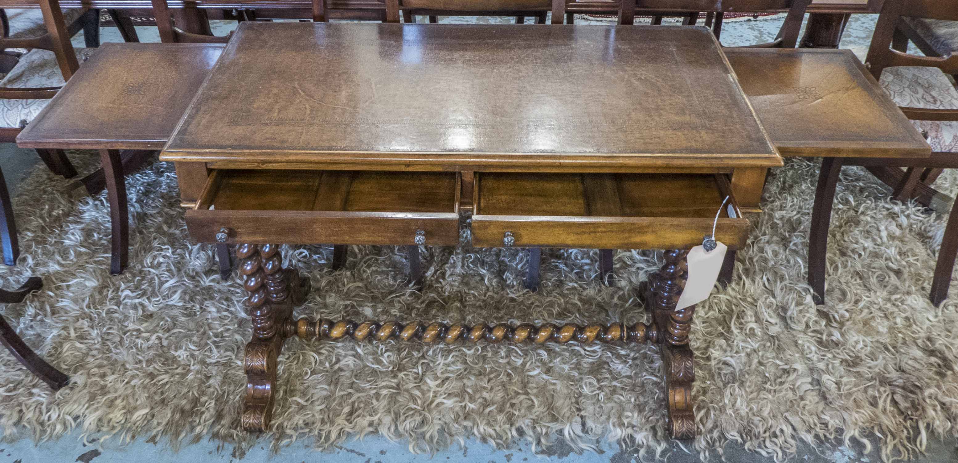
(1) Need depth of the white paper price tag from the camera.
A: 9.2 ft
B: 4.5 ft
C: 19.0 ft
Solution: B
(2) Need depth of the surface at (x=227, y=115) from the camera.
A: 4.6 ft
B: 6.5 ft
C: 3.2 ft
Solution: A
(3) Need depth of the inlaid leather table top at (x=472, y=99) from the camera.
A: 3.1 ft
B: 2.0 ft
C: 1.3 ft
D: 4.8 ft
Solution: D
(4) Need depth of the carved scroll foot at (x=260, y=382) from the camera.
A: 11.0 ft
B: 5.2 ft
Solution: B
(5) Need depth of the open drawer at (x=604, y=211) from the camera.
A: 7.5 ft
B: 2.8 ft
C: 4.6 ft
Solution: C
(6) Need depth of the surface at (x=847, y=271) from the camera.
A: 6.3 ft
B: 13.7 ft
C: 29.9 ft
Solution: A
(7) distance from camera to the surface at (x=943, y=303)?
A: 6.0 ft
B: 10.2 ft
Solution: A
